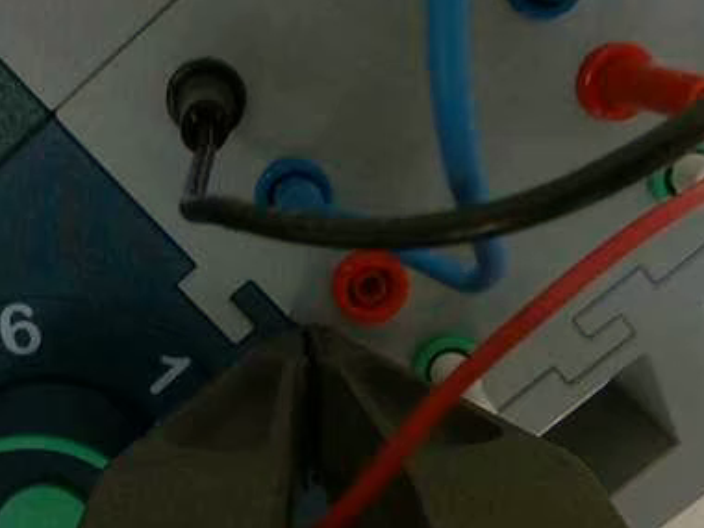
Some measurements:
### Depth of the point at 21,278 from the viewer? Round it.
about 14 cm

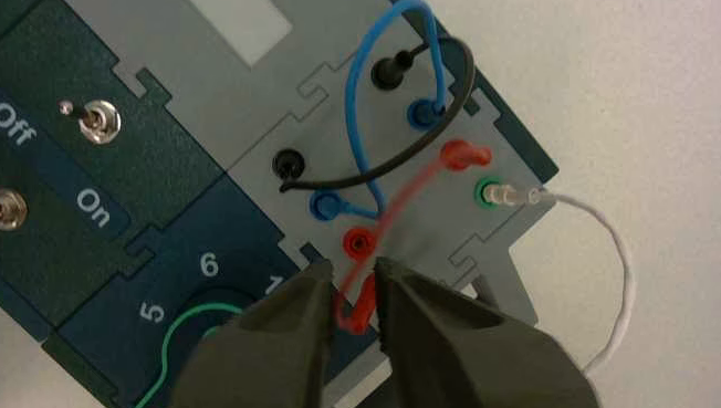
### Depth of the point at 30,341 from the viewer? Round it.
about 27 cm

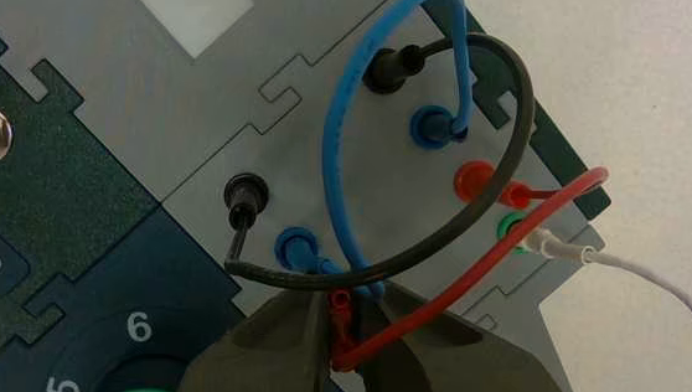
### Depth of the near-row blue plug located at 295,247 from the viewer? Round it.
about 16 cm

